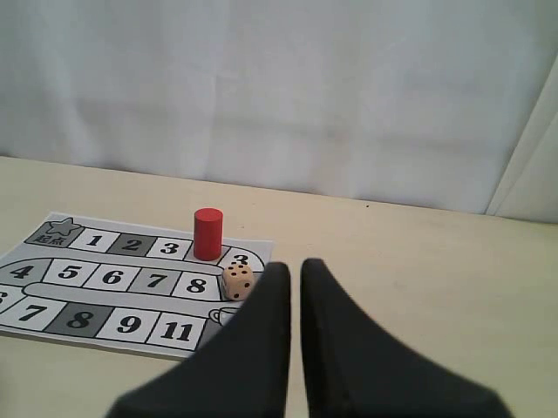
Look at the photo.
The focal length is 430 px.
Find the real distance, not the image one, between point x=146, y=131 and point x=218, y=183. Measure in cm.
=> 14.4
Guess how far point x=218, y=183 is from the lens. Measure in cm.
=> 72.9
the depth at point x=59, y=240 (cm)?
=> 52.8
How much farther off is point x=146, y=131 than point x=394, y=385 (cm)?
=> 64.3
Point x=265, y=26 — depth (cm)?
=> 60.8
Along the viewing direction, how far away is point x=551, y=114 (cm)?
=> 62.8
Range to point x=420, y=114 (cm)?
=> 64.9
